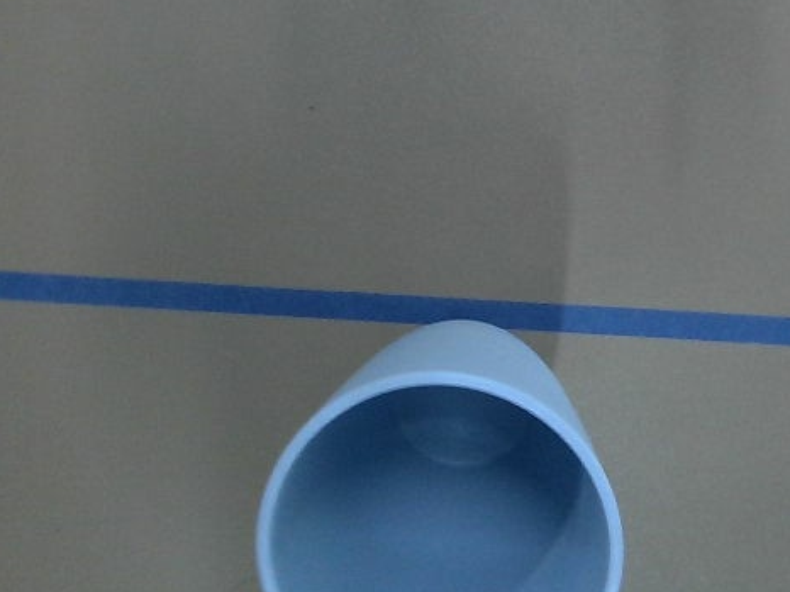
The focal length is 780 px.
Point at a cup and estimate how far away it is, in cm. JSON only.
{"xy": [448, 477], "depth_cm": 27.0}
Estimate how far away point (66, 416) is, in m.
0.271
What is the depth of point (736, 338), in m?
0.275
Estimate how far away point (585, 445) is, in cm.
17.2
